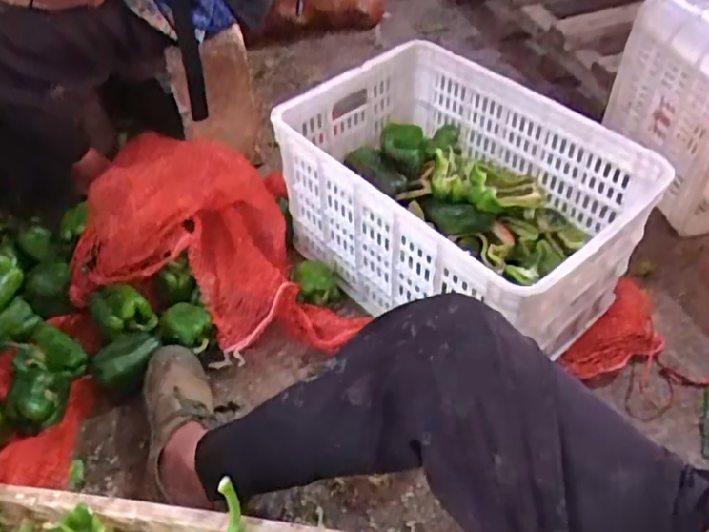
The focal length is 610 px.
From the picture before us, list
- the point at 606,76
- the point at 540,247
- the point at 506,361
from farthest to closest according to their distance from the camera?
the point at 606,76 → the point at 540,247 → the point at 506,361

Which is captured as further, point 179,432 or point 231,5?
point 231,5

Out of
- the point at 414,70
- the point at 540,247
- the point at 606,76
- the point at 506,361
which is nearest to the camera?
the point at 506,361

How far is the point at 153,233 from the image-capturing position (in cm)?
107.1

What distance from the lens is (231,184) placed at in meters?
1.073

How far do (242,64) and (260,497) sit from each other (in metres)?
0.765

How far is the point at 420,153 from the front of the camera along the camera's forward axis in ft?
3.547

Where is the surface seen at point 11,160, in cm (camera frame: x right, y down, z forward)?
(-64.9, -19.9, 115.7)

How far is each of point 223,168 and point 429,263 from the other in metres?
0.454

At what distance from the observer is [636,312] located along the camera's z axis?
0.995m

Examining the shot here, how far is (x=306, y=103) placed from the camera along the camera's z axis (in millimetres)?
1000

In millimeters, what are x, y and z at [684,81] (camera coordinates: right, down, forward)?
(529, -296, 979)

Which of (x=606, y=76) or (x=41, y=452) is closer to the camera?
(x=41, y=452)

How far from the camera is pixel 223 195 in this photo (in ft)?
3.517

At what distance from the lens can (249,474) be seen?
2.676ft

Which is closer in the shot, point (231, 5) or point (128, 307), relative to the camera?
point (128, 307)

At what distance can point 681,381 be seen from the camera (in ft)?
3.033

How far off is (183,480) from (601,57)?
3.791 ft

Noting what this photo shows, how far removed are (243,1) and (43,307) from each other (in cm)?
67.1

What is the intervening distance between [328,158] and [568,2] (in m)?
0.838

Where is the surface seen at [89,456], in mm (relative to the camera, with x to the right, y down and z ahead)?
(-391, 280, 900)

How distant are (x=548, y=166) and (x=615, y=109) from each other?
23.0 cm

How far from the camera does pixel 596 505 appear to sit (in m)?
0.489
